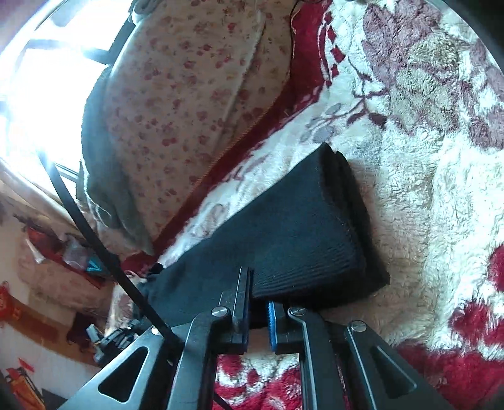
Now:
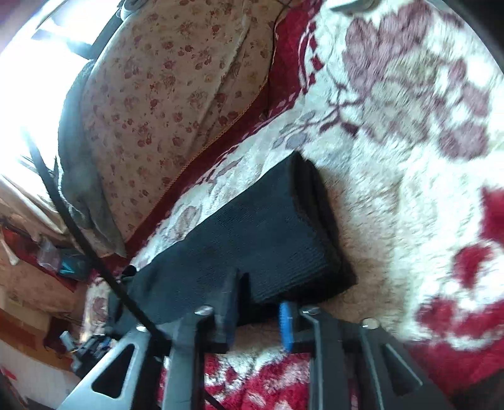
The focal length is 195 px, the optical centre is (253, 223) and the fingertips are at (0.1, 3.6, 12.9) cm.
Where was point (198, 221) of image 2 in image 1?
[225, 218]
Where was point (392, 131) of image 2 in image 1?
[421, 121]
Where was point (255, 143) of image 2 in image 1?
[282, 139]
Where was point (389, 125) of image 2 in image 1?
[417, 114]
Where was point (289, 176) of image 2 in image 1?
[318, 167]
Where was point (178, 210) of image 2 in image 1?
[205, 208]
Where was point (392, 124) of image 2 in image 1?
[420, 113]
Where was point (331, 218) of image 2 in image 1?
[363, 214]
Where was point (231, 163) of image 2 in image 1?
[258, 159]
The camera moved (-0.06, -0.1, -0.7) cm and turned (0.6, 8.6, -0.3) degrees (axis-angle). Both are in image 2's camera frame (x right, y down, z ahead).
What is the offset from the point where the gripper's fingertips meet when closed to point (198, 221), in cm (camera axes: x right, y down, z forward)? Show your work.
Same point in image 1: (225, 218)
Lens distortion: small
Corrected for the turn = (225, 218) rotated by (-0.6, -8.6, 0.3) degrees = (194, 220)
Shift in x = 194 - 198 = -4 px, too small to triangulate
Estimated depth ~ 25.7 cm
Right of the camera ~ -7.6 cm
Down from the camera ~ -0.3 cm
Offset = (right, down, depth) - fingertips = (-7.6, -0.3, 25.7) - (0.1, 3.6, 12.9) = (-7.7, -3.9, 12.8) cm
Between the fingers? no
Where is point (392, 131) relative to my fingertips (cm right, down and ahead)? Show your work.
Same point in image 1: (421, 121)
Lens distortion: too large to triangulate
Estimated depth ~ 11.6 cm
Right of the camera ~ 11.3 cm
Down from the camera ~ -7.5 cm
Offset = (right, down, depth) - fingertips = (11.3, -7.5, 11.6) - (0.1, 3.6, 12.9) = (11.2, -11.1, -1.3) cm
Between the fingers? no
